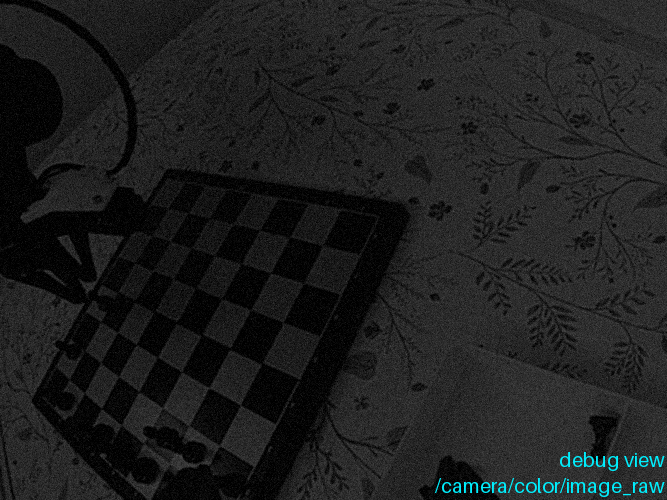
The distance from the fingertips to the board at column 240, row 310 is 0.276 metres.
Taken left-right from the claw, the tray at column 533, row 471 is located 0.117 metres right.
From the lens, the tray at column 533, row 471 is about 0.231 metres away.
